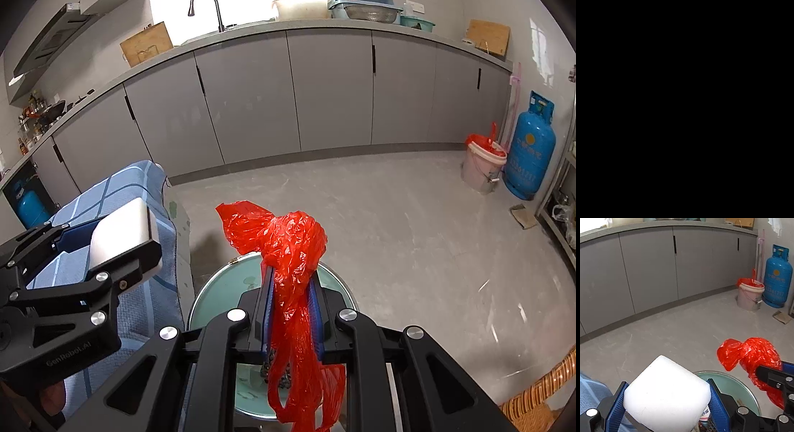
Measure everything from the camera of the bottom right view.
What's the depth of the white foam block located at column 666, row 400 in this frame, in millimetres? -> Approximately 92 mm.
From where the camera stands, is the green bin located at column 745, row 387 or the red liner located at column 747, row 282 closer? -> Going with the green bin.
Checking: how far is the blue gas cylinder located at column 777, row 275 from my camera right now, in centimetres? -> Depth: 125.0 cm.
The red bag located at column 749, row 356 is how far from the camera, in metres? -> 0.157 m or so.
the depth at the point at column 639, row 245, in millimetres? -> 895 mm.
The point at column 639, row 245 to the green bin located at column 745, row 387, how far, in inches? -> roughly 40.0 in
